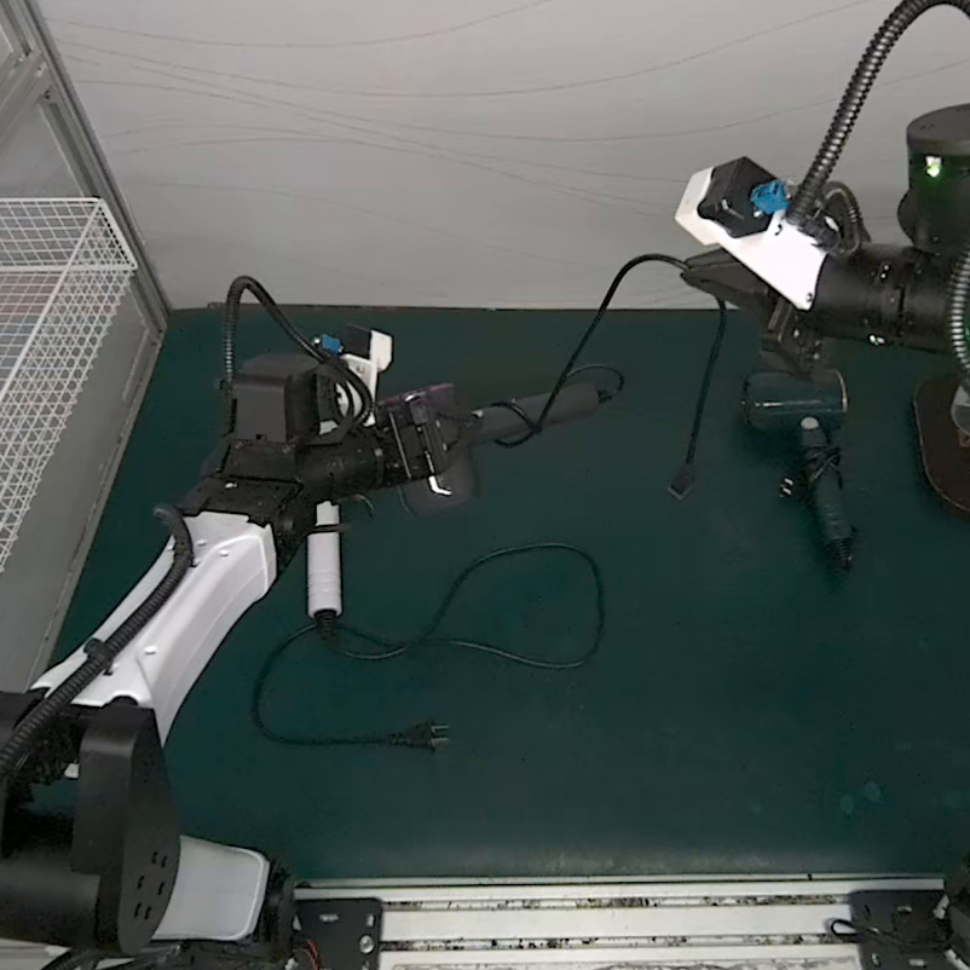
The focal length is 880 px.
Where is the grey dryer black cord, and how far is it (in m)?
(847, 667), 0.917 m
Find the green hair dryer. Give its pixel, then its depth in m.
(842, 521), 0.991 m
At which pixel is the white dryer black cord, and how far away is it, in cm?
(436, 752), 85.6 cm
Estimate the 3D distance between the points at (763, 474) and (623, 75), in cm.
48.6
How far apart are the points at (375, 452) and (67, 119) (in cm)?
58.6
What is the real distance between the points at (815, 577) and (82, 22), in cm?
101.3
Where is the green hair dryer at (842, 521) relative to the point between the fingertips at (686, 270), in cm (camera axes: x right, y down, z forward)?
23.7, 22.4, 40.6
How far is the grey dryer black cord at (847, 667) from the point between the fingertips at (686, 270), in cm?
53.9
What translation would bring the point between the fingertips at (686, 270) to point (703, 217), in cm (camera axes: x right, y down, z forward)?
-1.0, -1.1, -12.0
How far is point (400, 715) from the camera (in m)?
0.889
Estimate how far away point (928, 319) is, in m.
0.454
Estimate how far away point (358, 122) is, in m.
1.038
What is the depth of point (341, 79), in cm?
101.6
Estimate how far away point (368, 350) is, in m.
0.788
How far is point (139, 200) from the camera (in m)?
1.117
